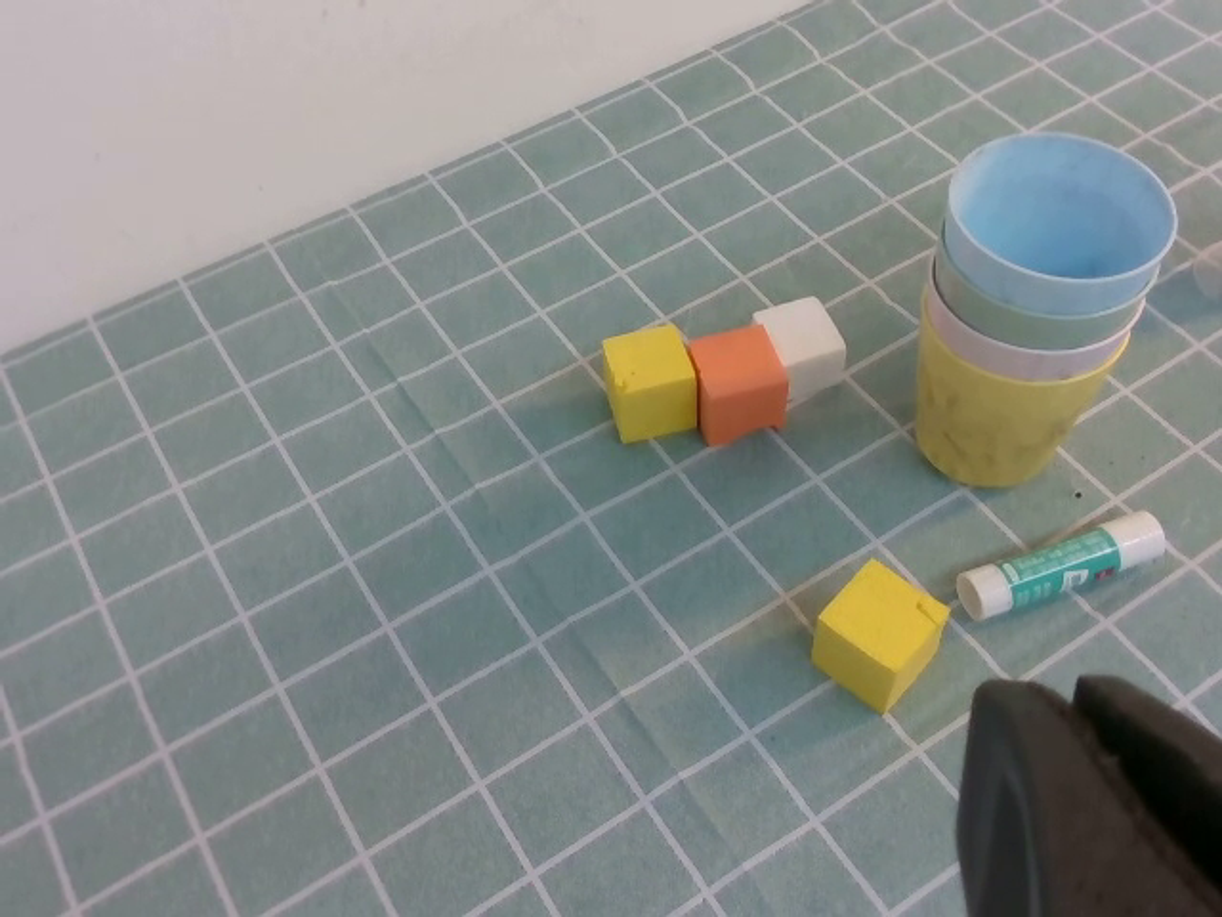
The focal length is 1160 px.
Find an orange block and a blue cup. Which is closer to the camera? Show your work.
Orange block: pixel (745, 383), depth ≈ 49.5 cm
Blue cup: pixel (1058, 220), depth ≈ 43.8 cm
Compare the depths: 43.8 < 49.5
Closer: blue cup
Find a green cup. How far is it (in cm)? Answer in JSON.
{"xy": [1012, 325], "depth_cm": 41.1}
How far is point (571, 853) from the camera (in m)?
0.419
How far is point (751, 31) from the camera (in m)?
0.724
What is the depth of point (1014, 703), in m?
0.106
